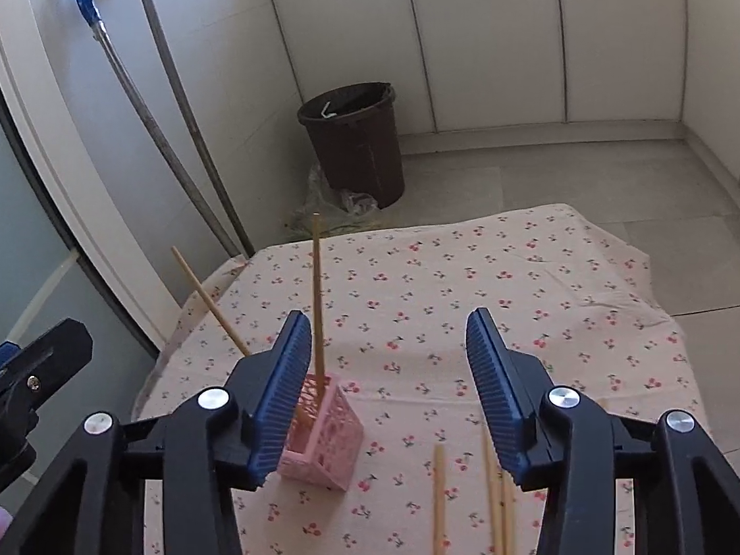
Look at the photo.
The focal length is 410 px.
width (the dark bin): 214 millimeters.
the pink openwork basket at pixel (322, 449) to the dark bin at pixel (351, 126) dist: 797 millimeters.
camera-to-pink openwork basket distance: 262 millimeters.
